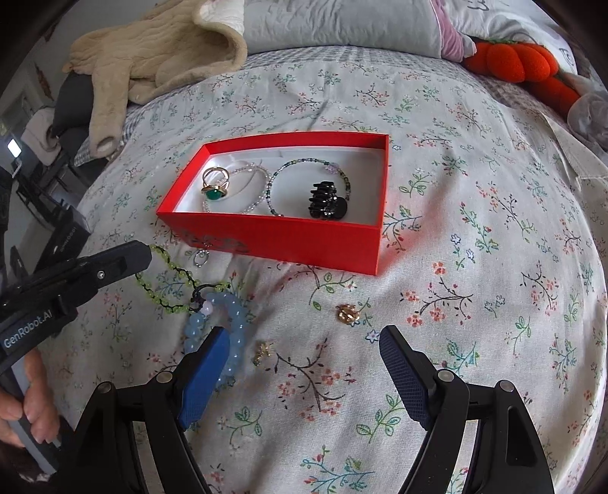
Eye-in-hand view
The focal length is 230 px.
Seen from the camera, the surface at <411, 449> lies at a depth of 103 millimeters.
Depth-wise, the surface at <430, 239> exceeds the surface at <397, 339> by 71 millimeters.
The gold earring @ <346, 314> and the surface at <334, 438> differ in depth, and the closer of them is the surface at <334, 438>.
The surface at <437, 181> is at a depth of 191 millimeters.
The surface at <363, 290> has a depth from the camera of 160 millimeters.
